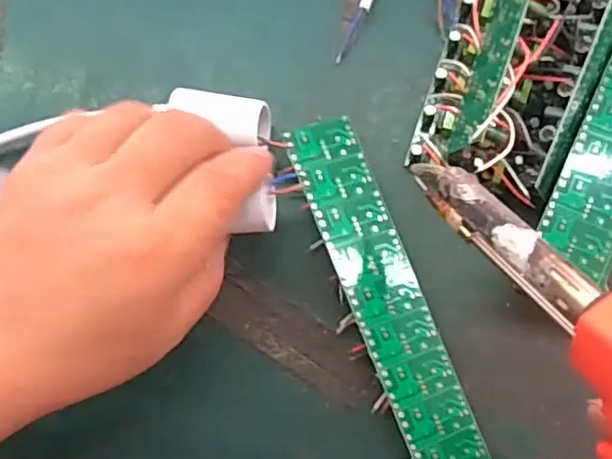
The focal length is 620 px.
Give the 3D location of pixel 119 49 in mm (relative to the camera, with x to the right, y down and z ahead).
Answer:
(-92, -89, 356)

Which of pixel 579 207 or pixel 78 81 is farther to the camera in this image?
pixel 78 81

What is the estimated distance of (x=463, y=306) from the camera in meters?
0.31

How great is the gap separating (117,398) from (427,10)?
0.26 metres

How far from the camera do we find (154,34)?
1.168 ft

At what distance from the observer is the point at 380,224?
0.998ft

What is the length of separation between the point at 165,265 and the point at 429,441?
14.1 centimetres

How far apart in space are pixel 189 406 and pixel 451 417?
0.13 meters

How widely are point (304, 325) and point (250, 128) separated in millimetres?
97

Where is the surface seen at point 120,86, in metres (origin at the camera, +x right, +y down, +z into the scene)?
(-0.091, -0.070, 0.353)

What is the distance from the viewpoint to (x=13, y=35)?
14.27 inches

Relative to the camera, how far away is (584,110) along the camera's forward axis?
295 mm

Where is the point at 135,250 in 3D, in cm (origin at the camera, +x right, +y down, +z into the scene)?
(-5.8, 0.9, 23.2)

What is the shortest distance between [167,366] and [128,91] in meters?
0.14

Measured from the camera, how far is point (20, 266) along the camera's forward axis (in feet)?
0.77

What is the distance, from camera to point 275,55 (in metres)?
0.35

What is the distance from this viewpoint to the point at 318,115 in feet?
1.10

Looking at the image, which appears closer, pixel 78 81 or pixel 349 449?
pixel 349 449

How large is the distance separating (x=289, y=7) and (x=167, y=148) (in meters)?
0.15

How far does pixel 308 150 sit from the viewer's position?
0.31 m
